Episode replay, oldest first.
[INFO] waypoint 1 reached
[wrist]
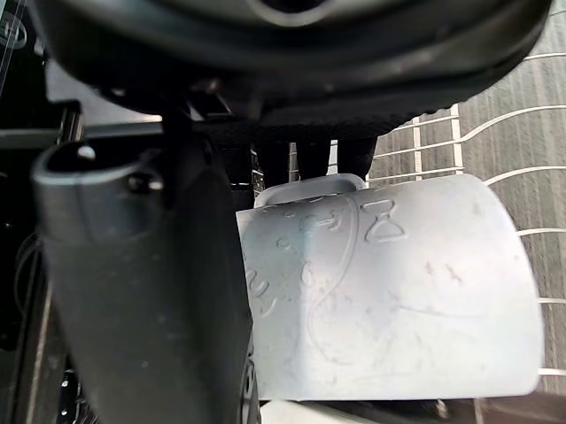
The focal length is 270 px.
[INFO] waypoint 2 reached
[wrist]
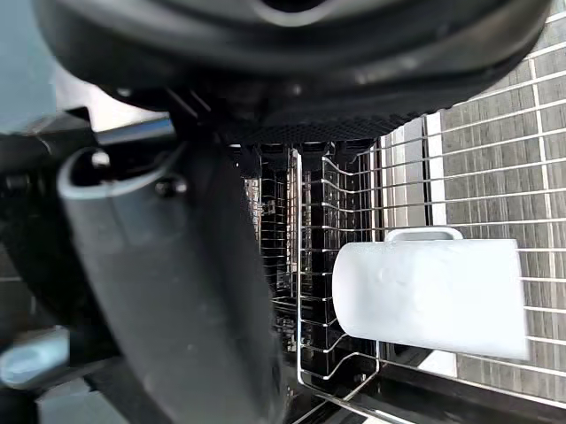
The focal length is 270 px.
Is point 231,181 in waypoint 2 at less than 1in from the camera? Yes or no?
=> no
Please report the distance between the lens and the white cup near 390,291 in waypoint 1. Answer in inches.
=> about 2.7in
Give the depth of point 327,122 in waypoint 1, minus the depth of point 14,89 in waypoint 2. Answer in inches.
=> -2.6in
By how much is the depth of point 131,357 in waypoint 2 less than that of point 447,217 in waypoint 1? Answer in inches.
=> 0.8in
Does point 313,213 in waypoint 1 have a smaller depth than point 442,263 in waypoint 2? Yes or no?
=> yes
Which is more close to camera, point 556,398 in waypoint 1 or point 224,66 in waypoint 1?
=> point 224,66 in waypoint 1
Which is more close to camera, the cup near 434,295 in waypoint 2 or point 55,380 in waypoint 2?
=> point 55,380 in waypoint 2
